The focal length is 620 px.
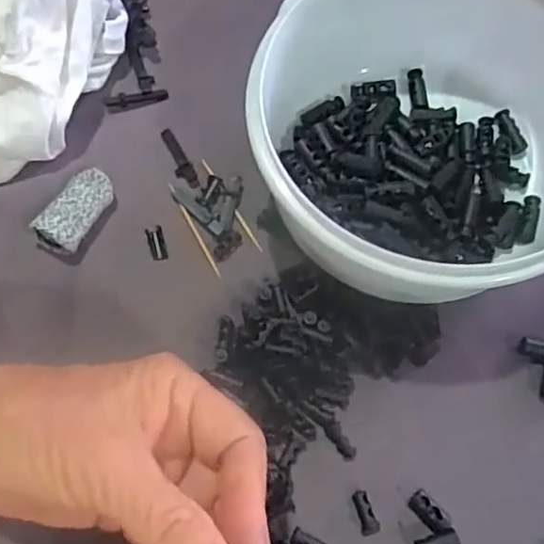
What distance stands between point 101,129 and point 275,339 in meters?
0.158

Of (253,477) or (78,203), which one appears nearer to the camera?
(253,477)

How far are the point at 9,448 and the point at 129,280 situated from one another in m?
0.131

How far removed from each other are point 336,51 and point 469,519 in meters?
0.239

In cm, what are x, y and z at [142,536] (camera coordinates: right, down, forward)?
(-4.1, 8.3, 19.4)

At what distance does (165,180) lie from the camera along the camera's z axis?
0.339m

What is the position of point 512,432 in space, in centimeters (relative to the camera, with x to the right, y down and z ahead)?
(11.3, 7.5, 29.7)

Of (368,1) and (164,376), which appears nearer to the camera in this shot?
(164,376)

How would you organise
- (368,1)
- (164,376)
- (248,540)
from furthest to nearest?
(368,1) → (164,376) → (248,540)

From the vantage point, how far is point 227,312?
309 mm

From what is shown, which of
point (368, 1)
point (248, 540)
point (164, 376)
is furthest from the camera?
point (368, 1)

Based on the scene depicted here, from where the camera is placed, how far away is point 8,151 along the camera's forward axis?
321 millimetres

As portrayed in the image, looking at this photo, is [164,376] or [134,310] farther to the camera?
[134,310]

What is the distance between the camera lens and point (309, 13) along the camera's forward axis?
30.3 cm

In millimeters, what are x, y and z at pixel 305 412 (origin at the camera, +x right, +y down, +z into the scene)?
(16, 66, 295)

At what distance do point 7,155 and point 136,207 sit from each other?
7.2 centimetres

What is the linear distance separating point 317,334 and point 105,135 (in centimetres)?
16.5

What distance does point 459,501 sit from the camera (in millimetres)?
288

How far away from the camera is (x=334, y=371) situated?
0.965 feet

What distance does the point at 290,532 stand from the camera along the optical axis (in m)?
0.277

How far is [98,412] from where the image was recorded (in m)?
0.211

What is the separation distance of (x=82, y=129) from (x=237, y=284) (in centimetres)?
12.9

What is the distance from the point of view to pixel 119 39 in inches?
13.53
